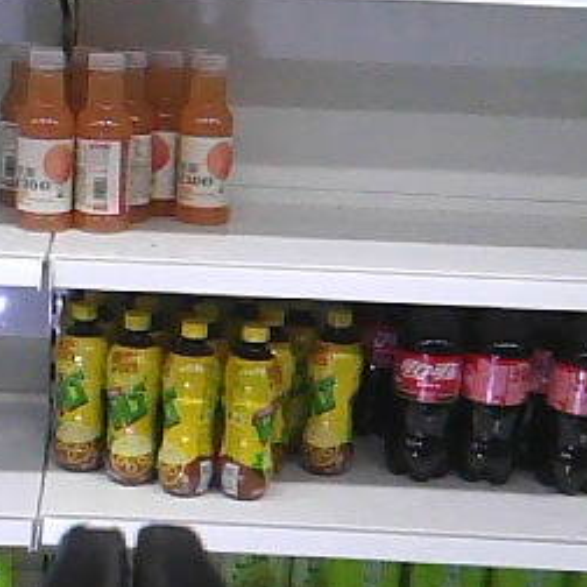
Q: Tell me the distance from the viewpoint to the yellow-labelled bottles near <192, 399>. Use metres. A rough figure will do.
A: Approx. 1.3 m.
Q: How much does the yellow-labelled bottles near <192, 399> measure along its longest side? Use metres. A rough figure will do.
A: Approx. 0.2 m.
